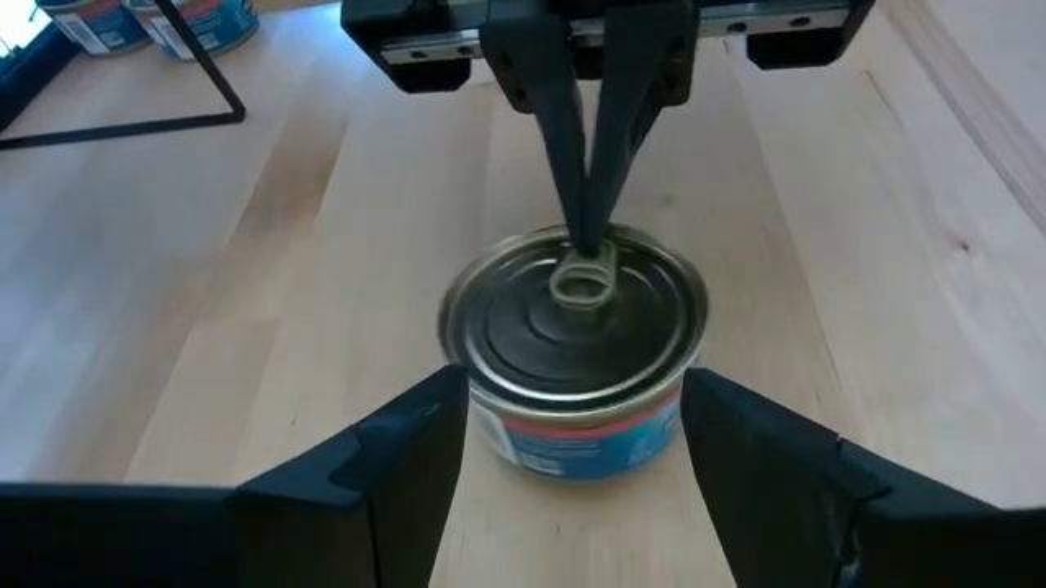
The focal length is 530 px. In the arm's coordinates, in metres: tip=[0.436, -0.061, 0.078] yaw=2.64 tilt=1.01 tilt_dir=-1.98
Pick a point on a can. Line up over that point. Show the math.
Can: pixel (576, 366)
Where the gripper would land: (599, 509)
Offset right in the image: about -0.001 m
Offset up in the image: about 0.028 m
Image right, in the arm's axes = (cos(yaw), sin(yaw)) = (cos(2.64), sin(2.64)) = (-0.877, 0.481)
Image up, in the arm's axes = (-sin(yaw), cos(yaw)) = (-0.481, -0.877)
Move = offset right * image right + offset up * image up = -0.001 * (-0.877, 0.481) + 0.028 * (-0.481, -0.877) = (-0.013, -0.025) m
Target = tip + move = (0.436, -0.061) + (-0.013, -0.025) = (0.423, -0.086) m
Length of the move = sqrt((-0.013)^2 + (-0.025)^2) = 0.028 m
Already lined up (within 0.02 m)? 0.028 >= 0.02, so no
